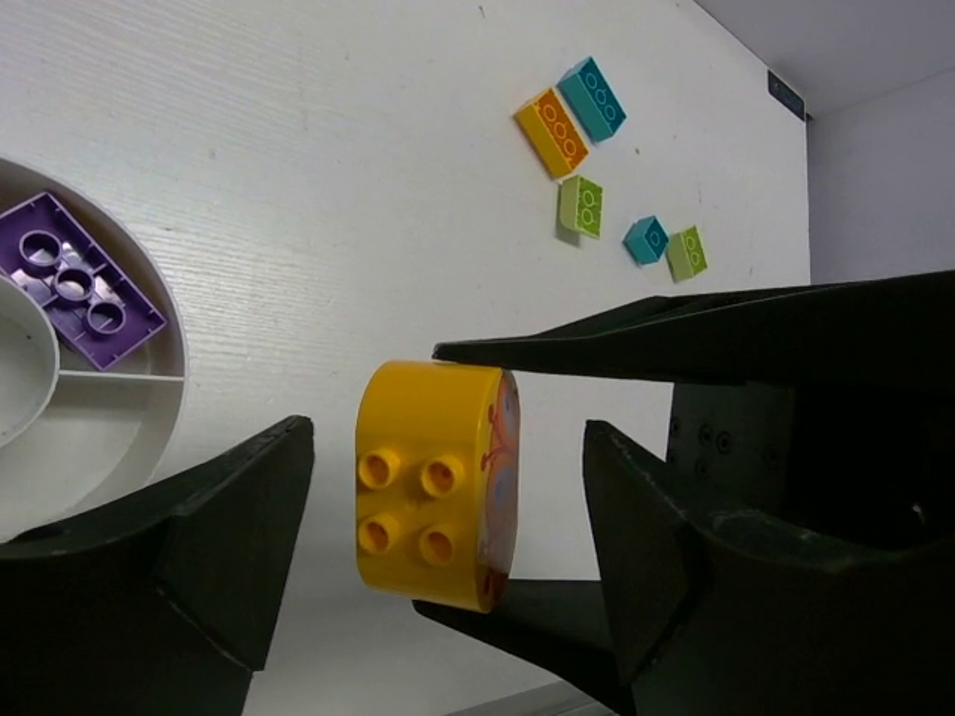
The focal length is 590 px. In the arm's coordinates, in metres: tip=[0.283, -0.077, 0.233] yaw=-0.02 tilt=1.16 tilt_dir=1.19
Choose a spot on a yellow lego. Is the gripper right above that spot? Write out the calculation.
Yellow lego: at (439, 424)
Where the gripper would land: (445, 429)
Gap right in the picture ≈ -0.009 m
Gap up in the picture ≈ 0.001 m
Picture right, in the arm's axes = (cos(yaw), sin(yaw)) = (cos(-0.02), sin(-0.02)) = (1.000, -0.020)
Picture up, in the arm's axes = (-sin(yaw), cos(yaw)) = (0.020, 1.000)
Move = gap right * picture right + gap up * picture up = -0.009 * (1.000, -0.020) + 0.001 * (0.020, 1.000) = (-0.009, 0.001) m
Target = tip + move = (0.283, -0.077) + (-0.009, 0.001) = (0.274, -0.076) m
Length of the move = sqrt((-0.009)^2 + 0.001^2) = 0.009 m
Lined up (within 0.02 m)? 0.009 < 0.02, so yes
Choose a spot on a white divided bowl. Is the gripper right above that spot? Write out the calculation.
White divided bowl: at (94, 446)
Where the gripper would land: (445, 429)
Gap right in the picture ≈ -0.054 m
Gap up in the picture ≈ -0.004 m
Picture right, in the arm's axes = (cos(yaw), sin(yaw)) = (cos(-0.02), sin(-0.02)) = (1.000, -0.020)
Picture up, in the arm's axes = (-sin(yaw), cos(yaw)) = (0.020, 1.000)
Move = gap right * picture right + gap up * picture up = -0.054 * (1.000, -0.020) + (-0.004) * (0.020, 1.000) = (-0.054, -0.003) m
Target = tip + move = (0.283, -0.077) + (-0.054, -0.003) = (0.229, -0.080) m
Length of the move = sqrt((-0.054)^2 + (-0.003)^2) = 0.054 m
Lined up (within 0.02 m)? 0.054 >= 0.02, so no
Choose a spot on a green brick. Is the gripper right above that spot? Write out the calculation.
Green brick: at (582, 197)
Where the gripper would land: (445, 429)
Gap right in the picture ≈ 0.276 m
Gap up in the picture ≈ 0.203 m
Picture right, in the arm's axes = (cos(yaw), sin(yaw)) = (cos(-0.02), sin(-0.02)) = (1.000, -0.020)
Picture up, in the arm's axes = (-sin(yaw), cos(yaw)) = (0.020, 1.000)
Move = gap right * picture right + gap up * picture up = 0.276 * (1.000, -0.020) + 0.203 * (0.020, 1.000) = (0.280, 0.197) m
Target = tip + move = (0.283, -0.077) + (0.280, 0.197) = (0.563, 0.120) m
Length of the move = sqrt(0.280^2 + 0.197^2) = 0.342 m
Lined up (within 0.02 m)? 0.342 >= 0.02, so no
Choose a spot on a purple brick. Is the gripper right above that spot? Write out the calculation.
Purple brick: at (97, 312)
Where the gripper would land: (445, 429)
Gap right in the picture ≈ -0.063 m
Gap up in the picture ≈ 0.048 m
Picture right, in the arm's axes = (cos(yaw), sin(yaw)) = (cos(-0.02), sin(-0.02)) = (1.000, -0.020)
Picture up, in the arm's axes = (-sin(yaw), cos(yaw)) = (0.020, 1.000)
Move = gap right * picture right + gap up * picture up = -0.063 * (1.000, -0.020) + 0.048 * (0.020, 1.000) = (-0.062, 0.049) m
Target = tip + move = (0.283, -0.077) + (-0.062, 0.049) = (0.221, -0.028) m
Length of the move = sqrt((-0.062)^2 + 0.049^2) = 0.079 m
Lined up (within 0.02 m)? 0.079 >= 0.02, so no
